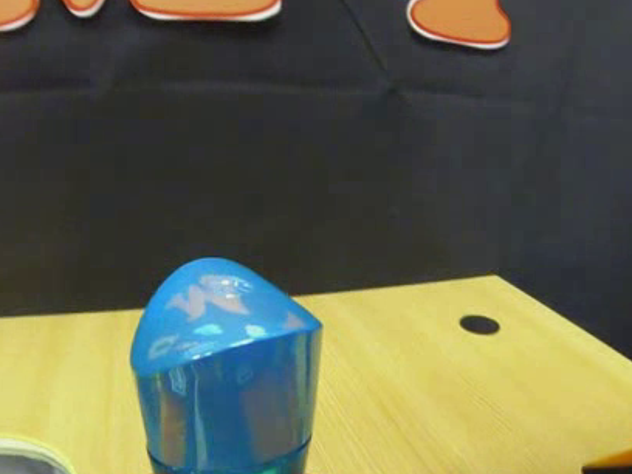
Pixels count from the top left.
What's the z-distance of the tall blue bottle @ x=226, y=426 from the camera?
8.9 cm.
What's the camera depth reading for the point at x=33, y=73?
41.9 cm.
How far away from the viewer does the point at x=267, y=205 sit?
57.7 cm.
